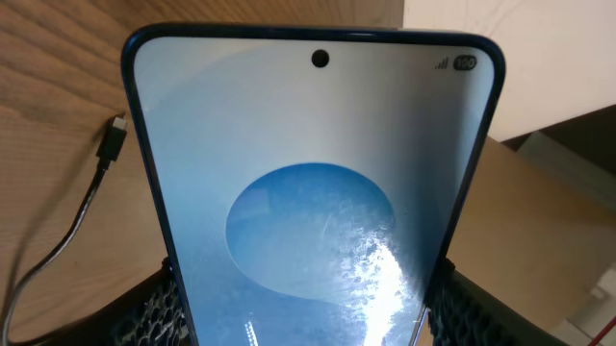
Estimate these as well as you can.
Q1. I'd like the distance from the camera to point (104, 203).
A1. 0.251 metres

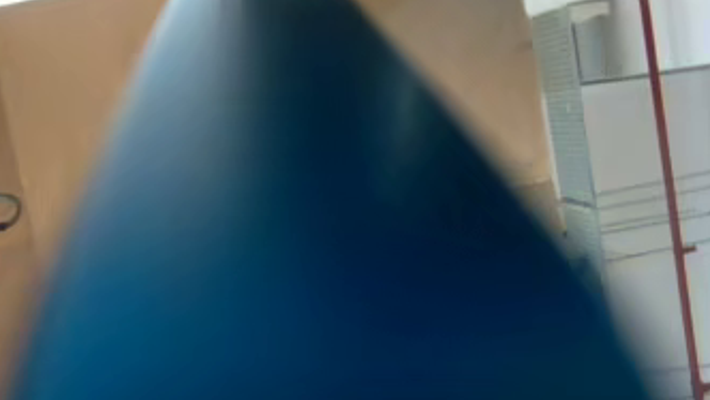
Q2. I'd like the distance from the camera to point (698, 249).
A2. 3.338 metres

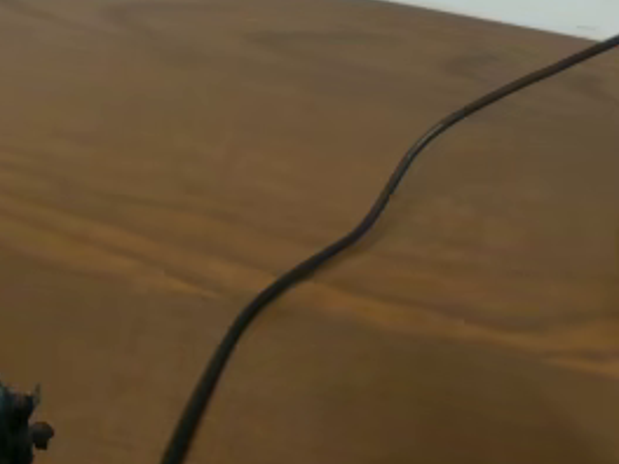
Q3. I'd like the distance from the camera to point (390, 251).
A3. 0.368 metres

